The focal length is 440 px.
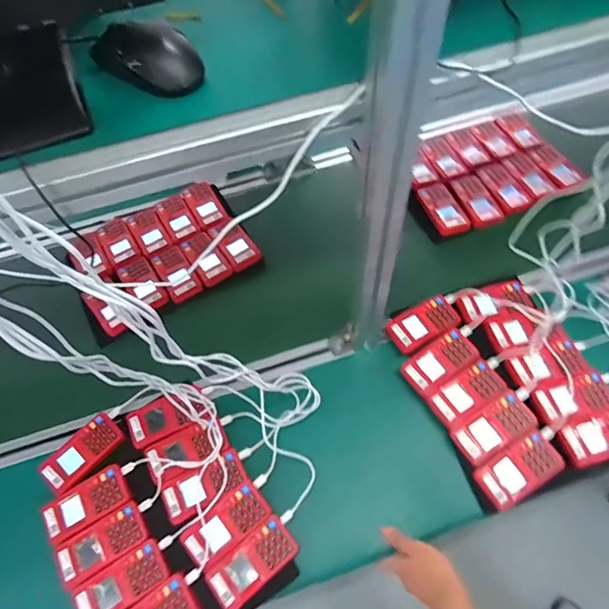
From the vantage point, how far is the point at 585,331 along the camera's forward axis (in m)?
0.73

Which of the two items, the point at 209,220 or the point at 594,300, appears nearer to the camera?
the point at 594,300

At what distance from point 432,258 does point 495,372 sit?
25.9cm

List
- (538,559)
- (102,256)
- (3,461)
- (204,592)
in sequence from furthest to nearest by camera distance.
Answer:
(538,559)
(102,256)
(3,461)
(204,592)

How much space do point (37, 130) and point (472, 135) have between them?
2.859 feet

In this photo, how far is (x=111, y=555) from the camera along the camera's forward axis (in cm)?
61.7

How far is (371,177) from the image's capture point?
0.44 meters

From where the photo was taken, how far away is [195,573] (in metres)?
0.61

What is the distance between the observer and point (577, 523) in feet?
4.00

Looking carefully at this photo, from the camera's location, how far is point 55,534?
0.64 metres

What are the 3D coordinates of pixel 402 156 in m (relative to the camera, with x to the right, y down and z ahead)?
(0.089, -0.135, 0.401)

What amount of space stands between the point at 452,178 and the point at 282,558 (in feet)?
2.59

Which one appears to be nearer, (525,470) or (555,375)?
(525,470)

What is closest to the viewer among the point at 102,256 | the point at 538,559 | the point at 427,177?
the point at 102,256

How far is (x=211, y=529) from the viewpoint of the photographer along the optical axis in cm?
62.4

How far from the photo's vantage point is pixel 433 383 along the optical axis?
0.72 m

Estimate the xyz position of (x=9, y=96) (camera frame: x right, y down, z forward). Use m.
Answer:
(-0.283, -0.200, 0.424)

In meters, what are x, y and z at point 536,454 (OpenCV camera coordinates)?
(0.342, 0.221, 0.649)

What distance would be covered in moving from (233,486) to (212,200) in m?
0.57

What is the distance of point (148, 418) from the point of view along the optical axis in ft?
2.33

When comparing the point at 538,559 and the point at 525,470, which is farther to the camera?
the point at 538,559

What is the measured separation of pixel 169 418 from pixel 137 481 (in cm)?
10.1

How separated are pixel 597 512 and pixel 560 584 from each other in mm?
217
